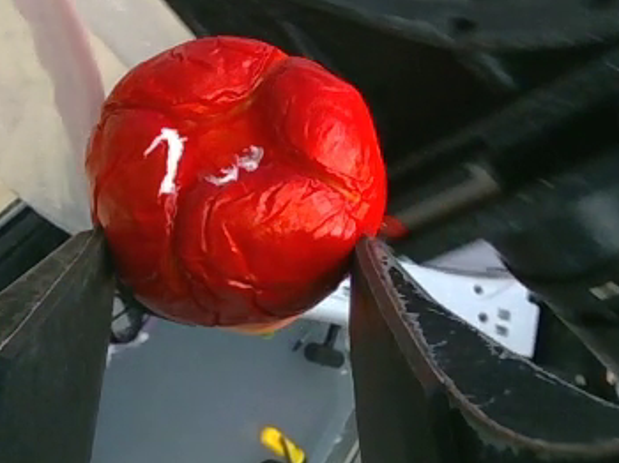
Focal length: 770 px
| the red pepper near column 236, row 165 measured width | 54 millimeters. |
